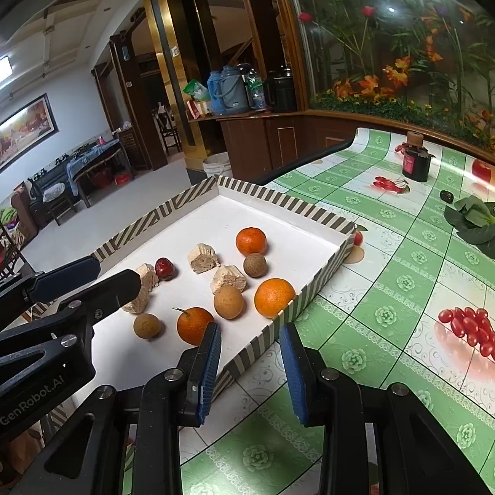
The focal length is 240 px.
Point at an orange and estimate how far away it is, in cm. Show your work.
Position in the image: (273, 296)
Edges: (257, 311), (287, 281)
Apparent size = sqrt((287 - 257)^2 + (311 - 281)^2) = 42 px
Physical size ≈ 3.3 cm
Distance from the camera = focal length * physical size / apparent size = 240 * 3.3 / 42 = 18.9 cm
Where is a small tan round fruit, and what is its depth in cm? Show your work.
Position in the image: (229, 301)
Edges: (217, 291), (240, 313)
Apparent size = sqrt((240 - 217)^2 + (313 - 291)^2) = 32 px
Physical size ≈ 2.7 cm
Distance from the camera = focal length * physical size / apparent size = 240 * 2.7 / 32 = 20.2 cm
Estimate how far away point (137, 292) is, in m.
0.13
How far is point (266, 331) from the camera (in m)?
0.15
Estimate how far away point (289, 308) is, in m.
0.17
